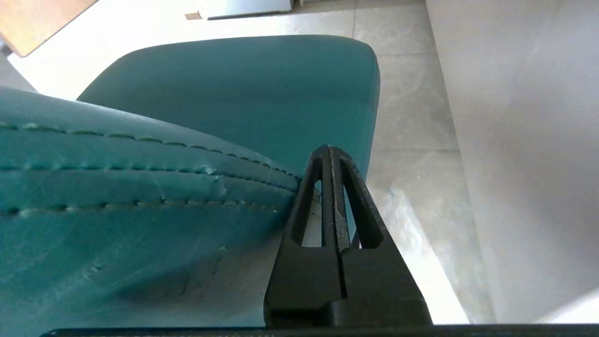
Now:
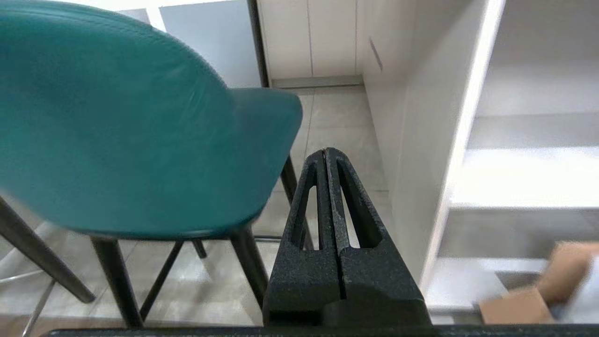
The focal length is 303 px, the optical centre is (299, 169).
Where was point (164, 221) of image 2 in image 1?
out of view
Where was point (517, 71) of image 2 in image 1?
out of view
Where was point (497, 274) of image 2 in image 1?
out of view
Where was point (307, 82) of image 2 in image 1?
out of view
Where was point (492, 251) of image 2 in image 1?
out of view
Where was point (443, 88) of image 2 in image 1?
out of view
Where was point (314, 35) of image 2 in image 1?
out of view
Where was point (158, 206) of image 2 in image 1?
out of view
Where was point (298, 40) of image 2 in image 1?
out of view
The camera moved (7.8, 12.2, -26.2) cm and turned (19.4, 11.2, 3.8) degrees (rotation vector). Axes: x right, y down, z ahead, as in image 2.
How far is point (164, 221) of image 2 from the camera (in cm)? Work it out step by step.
Match in image 1: out of view, so can't triangulate
Estimated depth ≈ 38.5 cm
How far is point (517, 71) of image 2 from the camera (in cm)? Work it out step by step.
Match in image 1: out of view, so can't triangulate
Estimated depth ≈ 71.9 cm
